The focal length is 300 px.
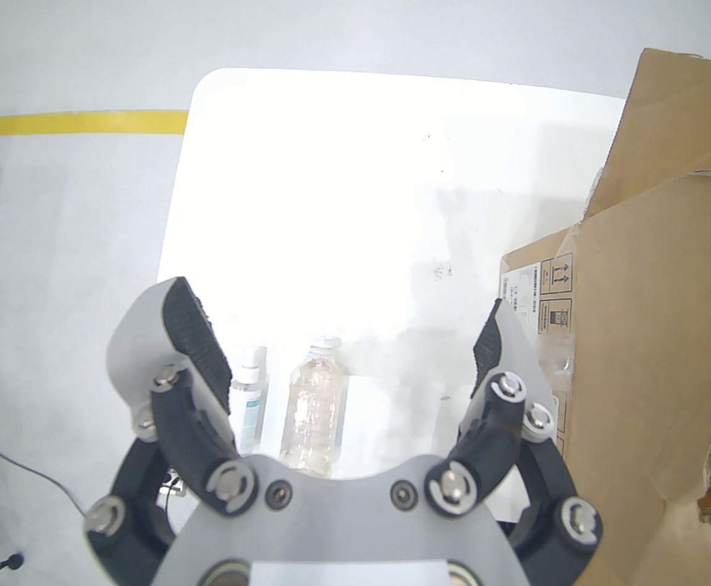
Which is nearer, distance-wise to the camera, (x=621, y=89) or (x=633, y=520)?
(x=633, y=520)

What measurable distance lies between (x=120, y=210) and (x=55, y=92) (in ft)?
2.299

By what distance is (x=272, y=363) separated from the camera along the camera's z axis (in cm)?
40.7

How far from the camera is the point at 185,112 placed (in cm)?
109.6

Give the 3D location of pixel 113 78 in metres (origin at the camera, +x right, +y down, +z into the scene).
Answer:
(-1.025, -0.910, 1.116)

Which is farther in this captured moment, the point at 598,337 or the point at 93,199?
the point at 93,199

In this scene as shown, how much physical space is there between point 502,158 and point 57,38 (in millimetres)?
2018

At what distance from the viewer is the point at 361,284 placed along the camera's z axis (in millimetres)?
407

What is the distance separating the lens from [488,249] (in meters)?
0.399

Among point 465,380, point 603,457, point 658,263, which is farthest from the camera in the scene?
point 465,380

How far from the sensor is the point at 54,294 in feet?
3.550

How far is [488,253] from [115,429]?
54.14 inches

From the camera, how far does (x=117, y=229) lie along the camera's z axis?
1.086 metres

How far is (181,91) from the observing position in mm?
1097

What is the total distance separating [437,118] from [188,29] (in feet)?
4.441

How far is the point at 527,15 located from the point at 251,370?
1545 millimetres

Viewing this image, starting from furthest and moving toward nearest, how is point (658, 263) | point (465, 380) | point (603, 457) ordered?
point (465, 380), point (603, 457), point (658, 263)

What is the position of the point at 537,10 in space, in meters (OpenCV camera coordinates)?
(0.701, -1.082, 1.034)

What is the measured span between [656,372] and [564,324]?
0.313 ft

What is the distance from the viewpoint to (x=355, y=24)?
1064 millimetres

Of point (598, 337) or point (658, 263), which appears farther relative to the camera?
point (598, 337)

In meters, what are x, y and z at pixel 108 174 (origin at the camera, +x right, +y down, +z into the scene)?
(-0.994, -0.477, 1.099)

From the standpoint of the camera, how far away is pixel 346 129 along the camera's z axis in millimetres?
423
